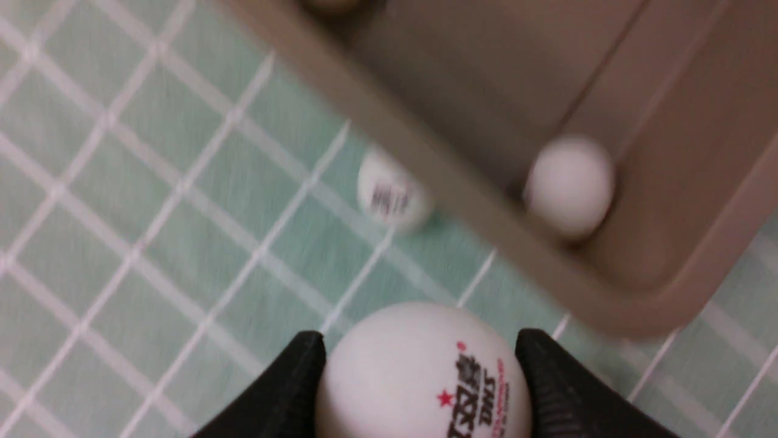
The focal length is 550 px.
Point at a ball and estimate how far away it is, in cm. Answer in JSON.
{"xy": [422, 381], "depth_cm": 9.4}
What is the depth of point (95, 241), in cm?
26.4
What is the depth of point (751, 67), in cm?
20.2
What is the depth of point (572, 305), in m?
0.177
